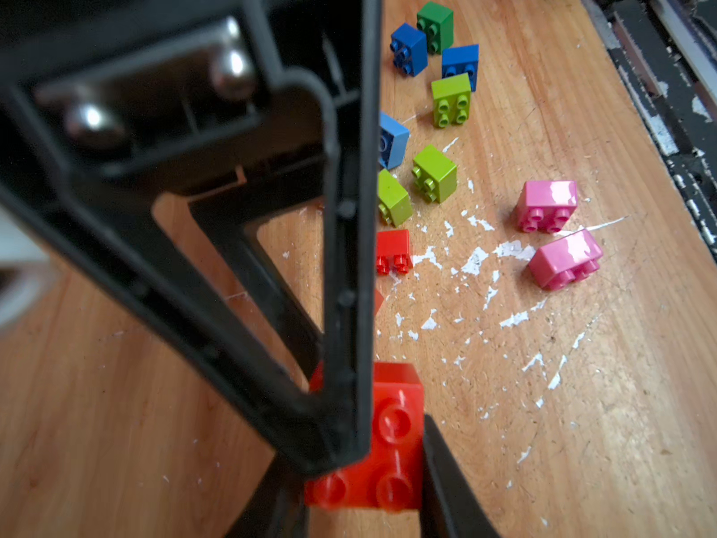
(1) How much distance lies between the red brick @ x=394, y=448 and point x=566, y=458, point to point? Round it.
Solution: Straight line: 0.17m.
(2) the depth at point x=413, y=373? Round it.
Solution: Depth: 0.09m.
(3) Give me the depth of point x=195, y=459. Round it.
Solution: Somewhere near 0.25m.
